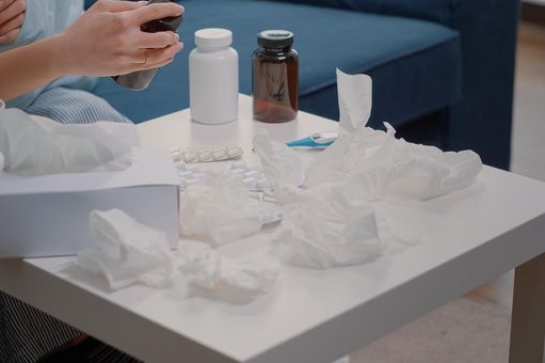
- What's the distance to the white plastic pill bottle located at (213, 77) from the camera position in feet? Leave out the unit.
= 6.8
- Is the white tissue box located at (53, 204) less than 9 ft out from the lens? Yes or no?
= yes
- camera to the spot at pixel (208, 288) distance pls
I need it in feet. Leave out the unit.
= 5.4
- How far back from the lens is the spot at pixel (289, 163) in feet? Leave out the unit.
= 6.1
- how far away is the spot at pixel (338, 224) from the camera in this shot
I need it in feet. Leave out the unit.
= 5.7
